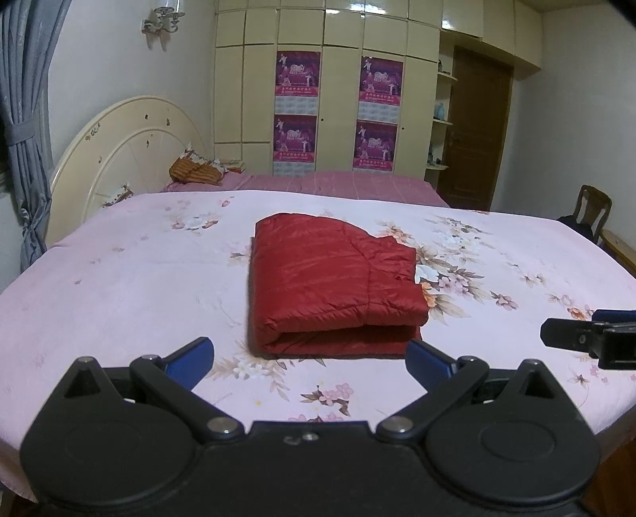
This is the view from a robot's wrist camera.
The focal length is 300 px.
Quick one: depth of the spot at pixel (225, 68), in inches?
78.1
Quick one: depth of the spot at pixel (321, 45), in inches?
74.1
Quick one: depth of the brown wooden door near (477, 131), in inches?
99.9
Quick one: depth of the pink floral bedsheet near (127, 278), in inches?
18.1
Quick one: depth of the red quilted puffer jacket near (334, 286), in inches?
14.5
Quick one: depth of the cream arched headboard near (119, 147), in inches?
43.0
